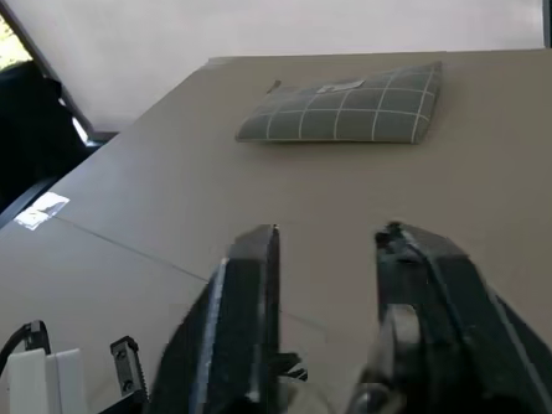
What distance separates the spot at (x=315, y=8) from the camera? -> It's about 87.9 cm away.
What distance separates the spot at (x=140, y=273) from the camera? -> It's about 47.4 cm away.
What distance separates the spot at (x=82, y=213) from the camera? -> It's about 62.5 cm away.
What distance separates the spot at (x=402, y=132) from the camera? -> It's about 47.6 cm away.
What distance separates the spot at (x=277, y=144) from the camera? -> It's about 56.7 cm away.
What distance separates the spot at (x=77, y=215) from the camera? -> It's about 62.8 cm away.
